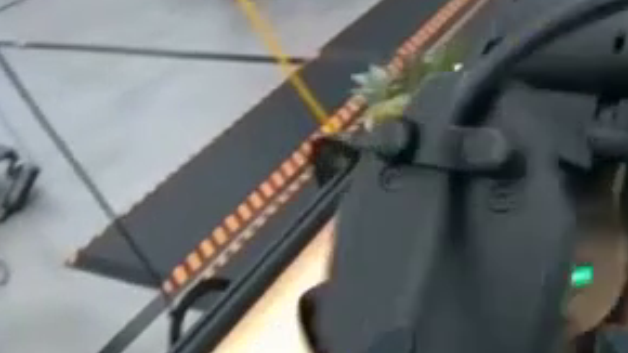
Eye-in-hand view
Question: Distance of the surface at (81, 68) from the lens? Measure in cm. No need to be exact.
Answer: 394 cm

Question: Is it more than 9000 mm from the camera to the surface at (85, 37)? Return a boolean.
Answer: false

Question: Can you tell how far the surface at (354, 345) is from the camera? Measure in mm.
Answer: 161 mm

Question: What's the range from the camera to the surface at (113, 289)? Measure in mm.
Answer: 2250 mm

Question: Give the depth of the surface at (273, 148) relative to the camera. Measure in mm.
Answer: 2666 mm

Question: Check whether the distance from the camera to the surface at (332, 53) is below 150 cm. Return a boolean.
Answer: false

